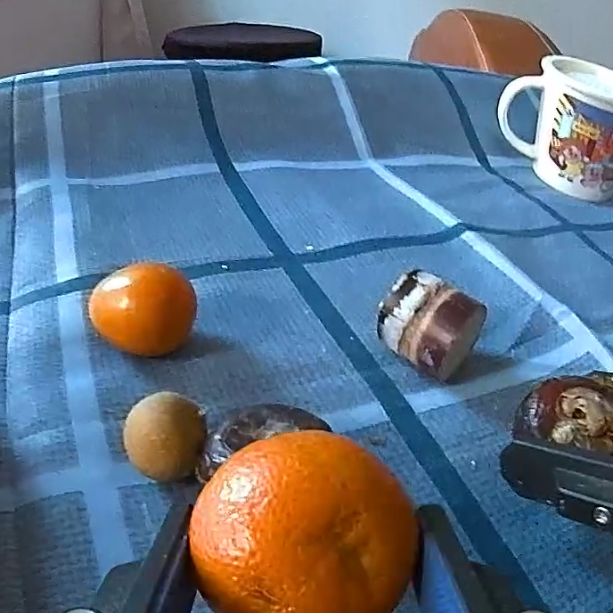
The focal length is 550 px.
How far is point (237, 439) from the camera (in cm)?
14.9
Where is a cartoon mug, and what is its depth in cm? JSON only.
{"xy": [595, 113], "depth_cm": 32.0}
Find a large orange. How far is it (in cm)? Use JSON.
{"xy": [303, 535], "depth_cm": 9.2}
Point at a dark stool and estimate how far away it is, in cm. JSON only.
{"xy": [208, 41], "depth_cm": 170.6}
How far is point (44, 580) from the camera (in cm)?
13.1
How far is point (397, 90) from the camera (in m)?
0.382
